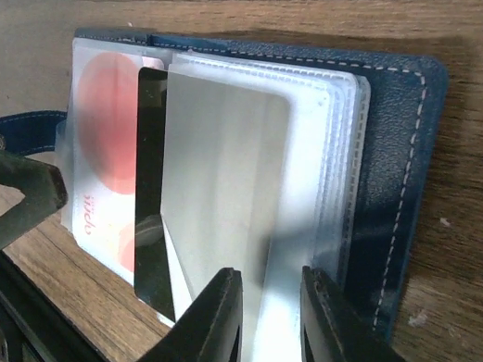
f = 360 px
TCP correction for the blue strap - Left 10.6cm, then up 1.6cm.
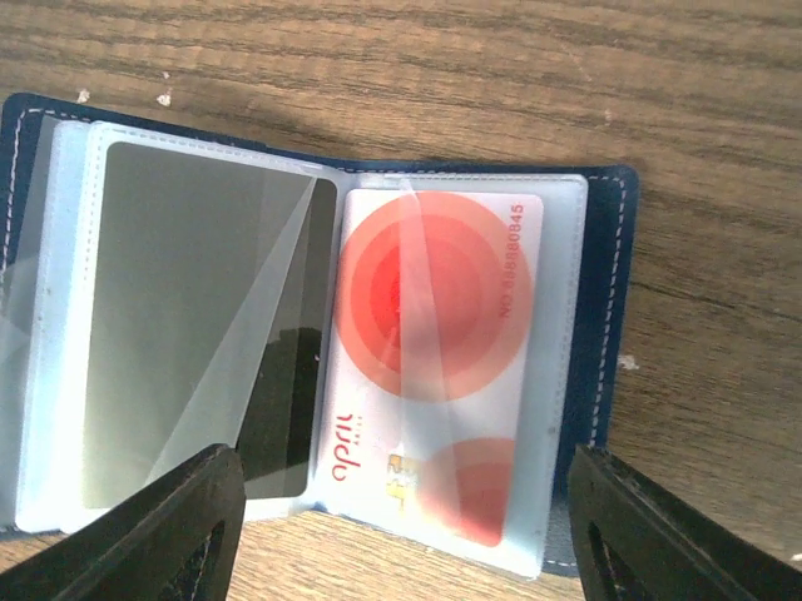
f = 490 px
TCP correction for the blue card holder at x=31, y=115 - Left 8.3cm, then up 6.3cm.
